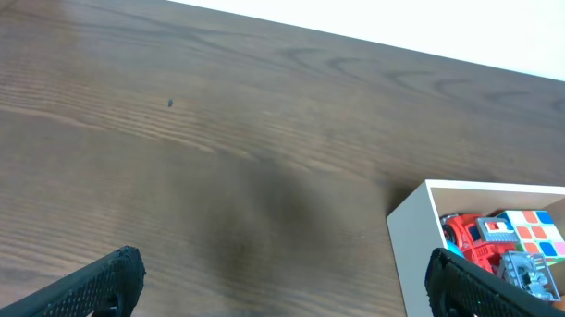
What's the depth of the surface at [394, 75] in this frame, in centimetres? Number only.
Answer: 56.8
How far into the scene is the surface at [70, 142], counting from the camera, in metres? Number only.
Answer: 0.397
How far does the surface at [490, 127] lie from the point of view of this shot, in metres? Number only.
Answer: 0.521
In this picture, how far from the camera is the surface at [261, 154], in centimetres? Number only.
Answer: 42.6
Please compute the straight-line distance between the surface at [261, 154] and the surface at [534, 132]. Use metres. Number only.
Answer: 0.489
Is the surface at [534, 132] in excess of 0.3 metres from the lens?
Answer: Yes
